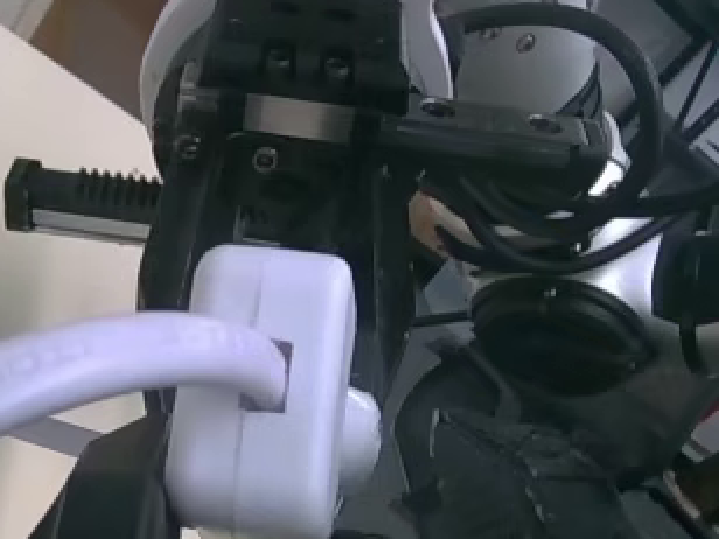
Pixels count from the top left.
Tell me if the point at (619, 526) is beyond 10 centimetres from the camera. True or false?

False

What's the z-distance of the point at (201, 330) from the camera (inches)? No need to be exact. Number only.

3

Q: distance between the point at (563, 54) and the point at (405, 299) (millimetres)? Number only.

147

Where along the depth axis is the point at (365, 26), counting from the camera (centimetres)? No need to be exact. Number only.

17

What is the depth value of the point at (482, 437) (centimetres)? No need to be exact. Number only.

10

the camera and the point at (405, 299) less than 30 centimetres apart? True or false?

True

